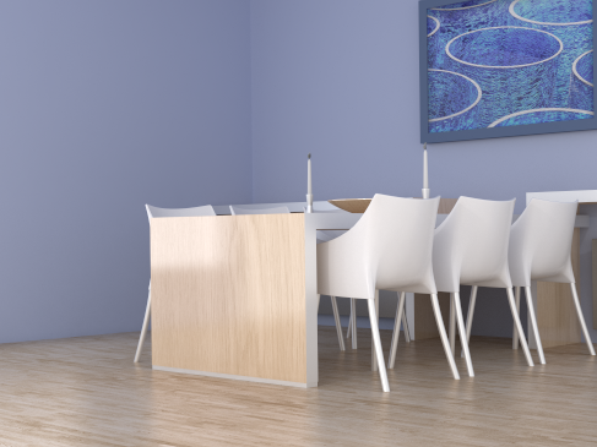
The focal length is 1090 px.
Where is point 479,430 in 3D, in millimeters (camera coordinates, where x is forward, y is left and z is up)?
(3453, -574, -657)

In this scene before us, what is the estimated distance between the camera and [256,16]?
798 cm

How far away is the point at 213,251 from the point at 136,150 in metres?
2.58

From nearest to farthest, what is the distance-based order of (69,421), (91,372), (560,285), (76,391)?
(69,421), (76,391), (91,372), (560,285)

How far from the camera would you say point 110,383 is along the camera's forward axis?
4623 millimetres

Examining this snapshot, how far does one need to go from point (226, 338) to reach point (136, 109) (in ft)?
9.43

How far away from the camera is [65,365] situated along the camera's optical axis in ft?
17.4

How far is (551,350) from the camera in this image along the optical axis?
226 inches

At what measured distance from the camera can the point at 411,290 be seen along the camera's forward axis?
4.79 meters

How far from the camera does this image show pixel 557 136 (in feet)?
20.6

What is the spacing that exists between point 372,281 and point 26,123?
3.06 meters

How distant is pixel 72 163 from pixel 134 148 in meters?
0.50

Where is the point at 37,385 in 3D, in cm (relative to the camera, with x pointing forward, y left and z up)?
(461, 111, -69)

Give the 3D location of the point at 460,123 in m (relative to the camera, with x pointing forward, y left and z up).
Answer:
(6.66, -0.99, 0.61)

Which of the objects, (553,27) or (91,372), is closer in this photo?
(91,372)

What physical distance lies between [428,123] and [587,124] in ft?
3.59

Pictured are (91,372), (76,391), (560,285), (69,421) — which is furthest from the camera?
(560,285)

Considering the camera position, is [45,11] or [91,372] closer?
[91,372]

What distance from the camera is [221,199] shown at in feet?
25.5

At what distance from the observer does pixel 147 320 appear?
17.7 feet

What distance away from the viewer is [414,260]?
180 inches

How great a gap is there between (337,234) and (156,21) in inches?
81.6
